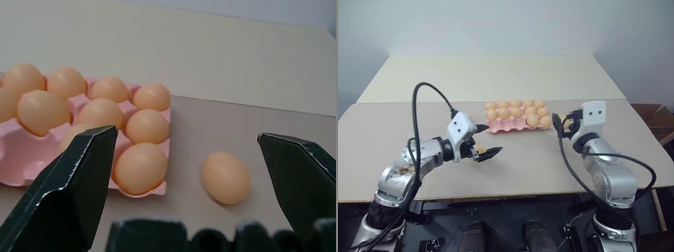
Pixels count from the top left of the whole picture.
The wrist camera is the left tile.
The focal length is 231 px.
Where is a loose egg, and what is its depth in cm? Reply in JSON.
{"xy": [224, 177], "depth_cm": 18.9}
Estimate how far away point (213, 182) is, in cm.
19.0
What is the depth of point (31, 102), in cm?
20.6
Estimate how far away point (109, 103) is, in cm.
22.5
